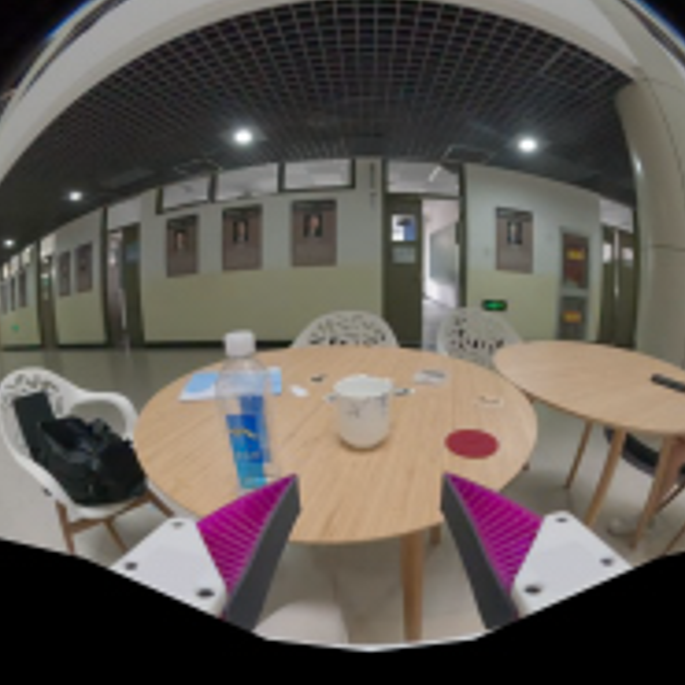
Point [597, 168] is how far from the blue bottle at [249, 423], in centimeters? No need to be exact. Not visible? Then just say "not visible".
Roughly 446 centimetres.
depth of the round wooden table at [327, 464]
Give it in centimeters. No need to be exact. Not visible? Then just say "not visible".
Roughly 45 centimetres.
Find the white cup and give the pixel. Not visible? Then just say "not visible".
[364, 409]
